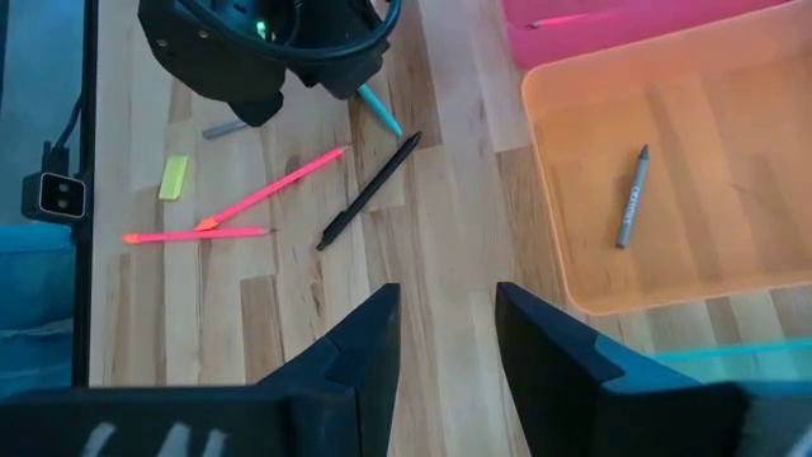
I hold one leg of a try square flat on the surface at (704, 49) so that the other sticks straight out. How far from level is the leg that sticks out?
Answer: Approximately 1°
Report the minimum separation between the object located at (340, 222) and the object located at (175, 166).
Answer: Approximately 17.6 centimeters
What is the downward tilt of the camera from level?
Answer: Approximately 73°
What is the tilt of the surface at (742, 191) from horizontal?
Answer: Approximately 1°
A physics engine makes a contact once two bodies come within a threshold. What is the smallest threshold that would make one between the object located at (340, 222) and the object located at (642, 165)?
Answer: Approximately 18.8 centimeters
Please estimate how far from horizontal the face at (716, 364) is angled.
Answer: Approximately 0°
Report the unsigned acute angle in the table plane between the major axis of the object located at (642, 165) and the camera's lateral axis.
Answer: Approximately 71°
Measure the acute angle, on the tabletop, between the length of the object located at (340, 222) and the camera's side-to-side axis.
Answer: Approximately 46°
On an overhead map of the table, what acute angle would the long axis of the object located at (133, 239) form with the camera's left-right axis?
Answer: Approximately 1°
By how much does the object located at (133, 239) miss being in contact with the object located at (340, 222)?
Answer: Approximately 5.9 centimeters
